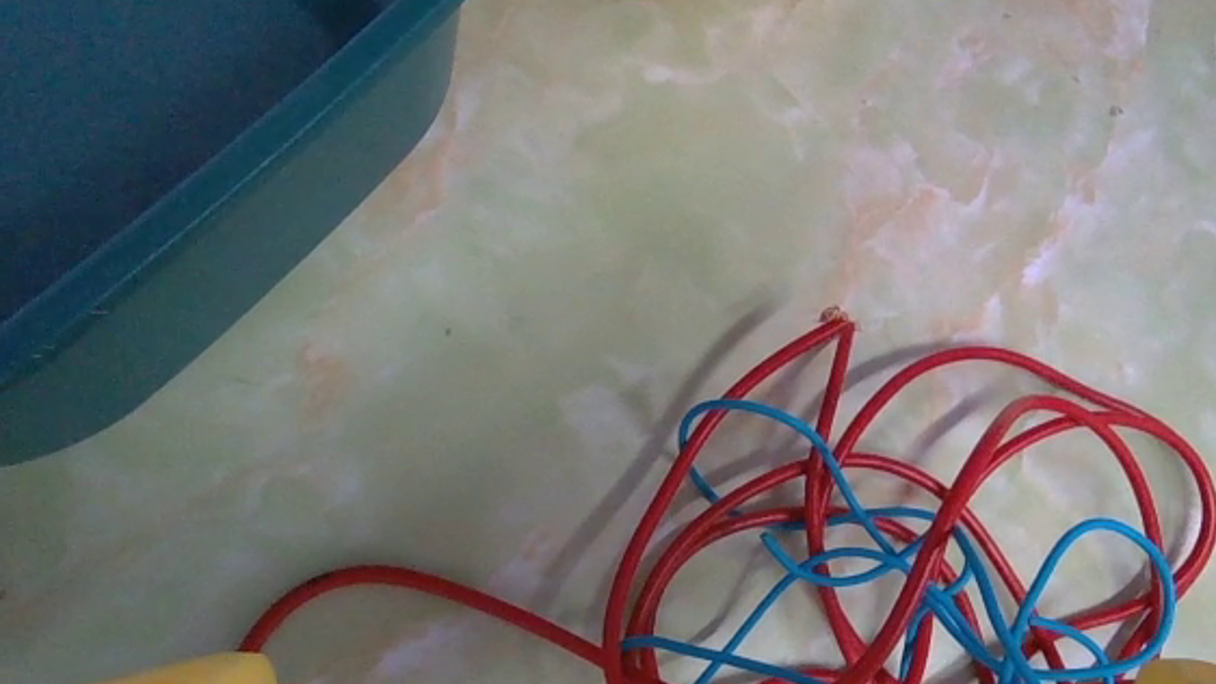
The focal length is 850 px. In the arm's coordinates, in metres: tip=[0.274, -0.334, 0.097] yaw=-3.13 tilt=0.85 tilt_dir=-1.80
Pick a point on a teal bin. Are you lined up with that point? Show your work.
Teal bin: at (228, 35)
Going straight down, the gripper lands at: (608, 649)
Error right in the image ~ -0.087 m
Error up in the image ~ 0.122 m
Image right, in the arm's axes = (cos(yaw), sin(yaw)) = (cos(-3.13), sin(-3.13)) = (-1.000, -0.012)
Image up, in the arm's axes = (-sin(yaw), cos(yaw)) = (0.012, -1.000)
Move = error right * image right + error up * image up = -0.087 * (-1.000, -0.012) + 0.122 * (0.012, -1.000) = (0.088, -0.121) m
Target = tip + move = (0.274, -0.334) + (0.088, -0.121) = (0.362, -0.455) m
Distance to move = sqrt(0.088**2 + (-0.121)**2) = 0.150 m
Lined up (within 0.02 m)? 0.150 >= 0.02, so no
